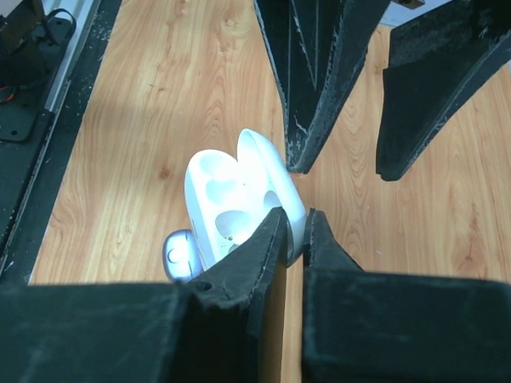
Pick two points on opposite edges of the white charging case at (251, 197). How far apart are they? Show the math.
Physical size ≈ 4.7 cm
Opposite edges: (188, 213), (294, 187)
Size in the image = √((294 − 188)² + (213 − 187)²) = 109 px
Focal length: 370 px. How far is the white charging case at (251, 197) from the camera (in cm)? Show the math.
Depth = focal length × physical size ÷ size in the image = 370 × 4.7 ÷ 109 = 16.0 cm
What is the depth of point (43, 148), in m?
0.455
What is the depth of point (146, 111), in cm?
50.3
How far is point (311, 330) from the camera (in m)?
0.032
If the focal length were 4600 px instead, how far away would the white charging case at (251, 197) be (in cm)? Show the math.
Depth = focal length × physical size ÷ size in the image = 4600 × 4.7 ÷ 109 = 198.3 cm
